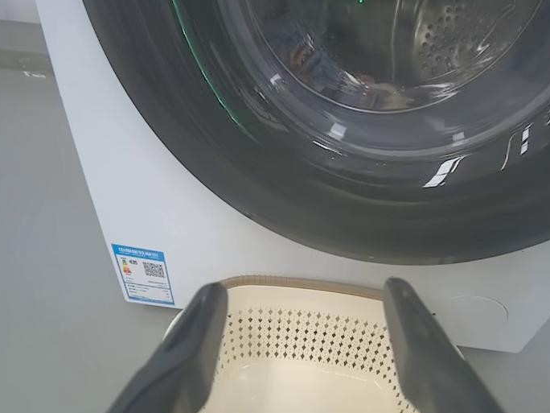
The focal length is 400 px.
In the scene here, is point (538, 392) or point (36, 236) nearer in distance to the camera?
point (538, 392)

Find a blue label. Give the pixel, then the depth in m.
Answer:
[144, 273], 0.520 m

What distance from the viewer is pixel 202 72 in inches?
12.67

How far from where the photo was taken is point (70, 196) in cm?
73.9

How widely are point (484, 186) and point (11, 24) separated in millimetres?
1310

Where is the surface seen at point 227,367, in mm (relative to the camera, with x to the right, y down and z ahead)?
(-59, 205, 497)

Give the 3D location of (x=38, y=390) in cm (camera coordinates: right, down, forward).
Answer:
(-28.0, 21.8, 47.6)

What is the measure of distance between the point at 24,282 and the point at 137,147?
1.163 feet

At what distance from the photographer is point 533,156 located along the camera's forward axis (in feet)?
0.996

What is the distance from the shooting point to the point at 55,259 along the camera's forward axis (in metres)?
0.639

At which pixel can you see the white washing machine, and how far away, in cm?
(163, 207), 44.3 cm

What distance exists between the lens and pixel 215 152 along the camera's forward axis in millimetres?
349

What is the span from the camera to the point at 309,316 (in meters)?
0.476

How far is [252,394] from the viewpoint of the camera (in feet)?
1.581

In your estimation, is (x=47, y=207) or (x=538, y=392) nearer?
(x=538, y=392)

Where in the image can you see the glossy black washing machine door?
[525,200]

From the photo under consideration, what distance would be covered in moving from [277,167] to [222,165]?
0.158ft

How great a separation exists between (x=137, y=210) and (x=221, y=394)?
0.794 feet

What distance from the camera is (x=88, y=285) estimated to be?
605mm

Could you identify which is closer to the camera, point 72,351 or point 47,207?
point 72,351
